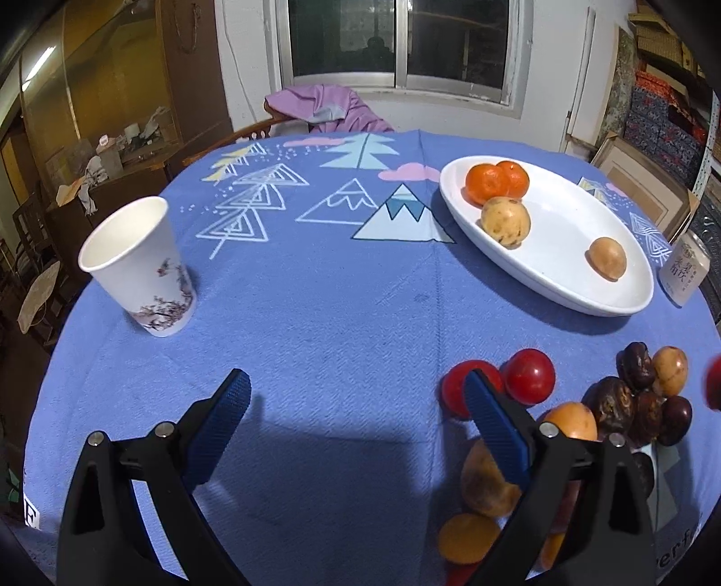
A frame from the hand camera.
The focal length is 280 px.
The range from the camera to pixel (425, 377) is 15.1cm.
The range from the camera to pixel (425, 228) is 24.0cm.
The range from the camera to pixel (213, 338) is 17.0cm.
The range from the camera to pixel (522, 173) is 24.3cm.
The range from the camera to pixel (355, 187) is 29.2cm.
The range from the camera to pixel (155, 151) is 74.1cm.
The Euclidean distance from pixel (213, 338) to pixel (355, 187) measures 21.7cm.
The range from the camera to pixel (324, 400) is 14.4cm.
